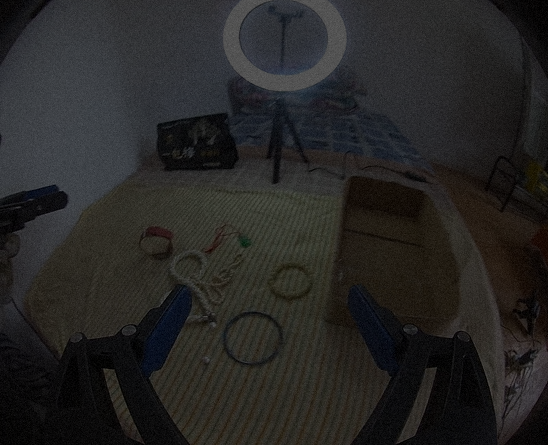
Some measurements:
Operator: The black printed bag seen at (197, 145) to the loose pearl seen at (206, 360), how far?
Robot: roughly 505 millimetres
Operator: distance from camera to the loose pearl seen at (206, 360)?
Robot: roughly 197 millimetres
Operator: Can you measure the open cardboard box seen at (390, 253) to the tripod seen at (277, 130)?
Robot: roughly 350 millimetres
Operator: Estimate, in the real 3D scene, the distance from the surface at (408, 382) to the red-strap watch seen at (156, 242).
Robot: roughly 394 millimetres
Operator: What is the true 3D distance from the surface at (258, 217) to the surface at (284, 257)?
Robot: roughly 103 millimetres
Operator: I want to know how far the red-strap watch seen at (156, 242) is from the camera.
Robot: roughly 345 millimetres
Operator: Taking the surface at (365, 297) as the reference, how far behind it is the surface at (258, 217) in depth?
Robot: roughly 295 millimetres
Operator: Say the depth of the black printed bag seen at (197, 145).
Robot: roughly 516 millimetres
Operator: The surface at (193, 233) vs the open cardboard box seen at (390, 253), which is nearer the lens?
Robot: the open cardboard box seen at (390, 253)
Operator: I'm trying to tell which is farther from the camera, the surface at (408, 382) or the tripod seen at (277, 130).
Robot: the tripod seen at (277, 130)
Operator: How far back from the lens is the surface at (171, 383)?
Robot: roughly 175 millimetres
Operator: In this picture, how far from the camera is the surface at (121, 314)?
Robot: roughly 239 millimetres
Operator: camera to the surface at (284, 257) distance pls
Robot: roughly 310 millimetres
